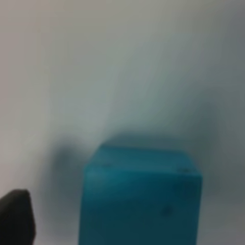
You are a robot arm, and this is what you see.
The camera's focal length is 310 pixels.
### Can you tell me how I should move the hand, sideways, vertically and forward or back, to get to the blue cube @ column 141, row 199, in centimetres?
left: 0.3, up: 0.8 and back: 0.9

